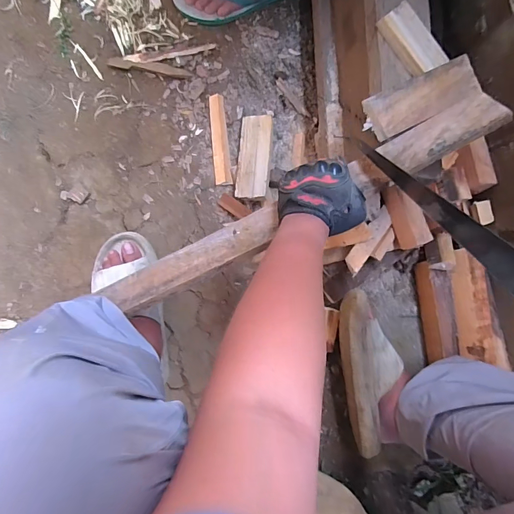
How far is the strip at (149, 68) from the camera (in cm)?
72.2
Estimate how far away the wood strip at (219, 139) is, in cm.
72.8
